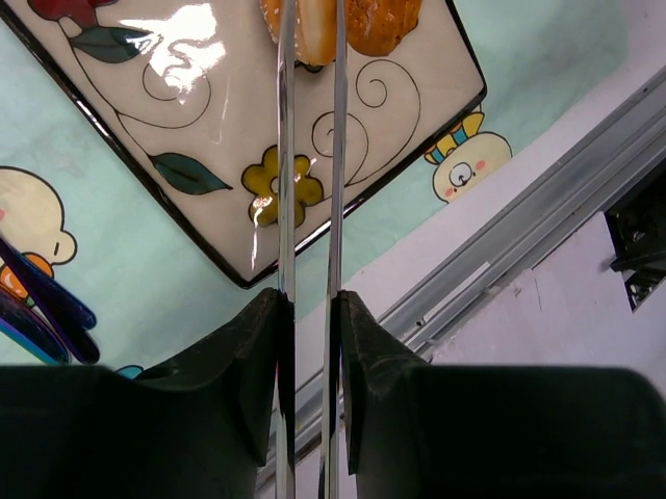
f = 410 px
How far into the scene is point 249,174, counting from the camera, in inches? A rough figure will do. Estimated at 9 in.
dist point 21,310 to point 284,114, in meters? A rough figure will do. Around 0.18 m.
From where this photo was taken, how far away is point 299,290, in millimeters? 269 mm, roughly.
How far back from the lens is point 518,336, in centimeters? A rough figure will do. Looks like 34 cm.
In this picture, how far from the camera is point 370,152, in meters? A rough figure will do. Somewhere near 0.26 m.
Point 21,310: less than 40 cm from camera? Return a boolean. True
